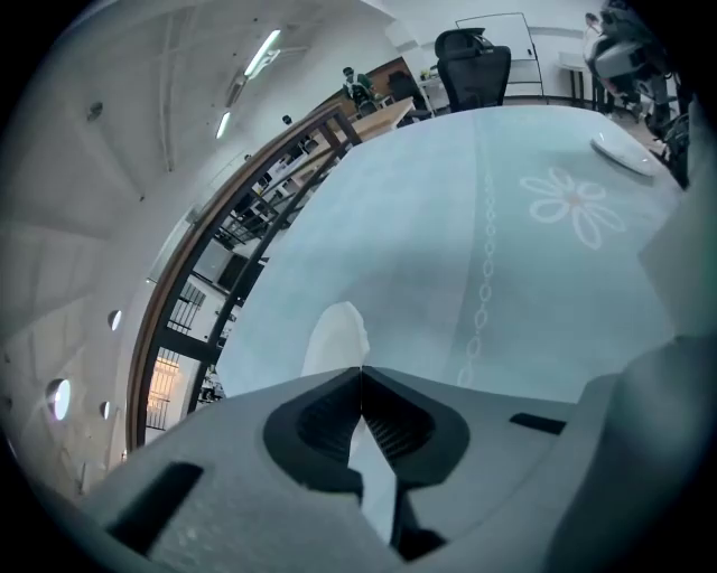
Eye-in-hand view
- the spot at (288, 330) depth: 10.3 in
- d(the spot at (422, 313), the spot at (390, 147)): 21.7 in
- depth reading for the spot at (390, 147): 17.6 in
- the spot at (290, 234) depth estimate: 18.2 in
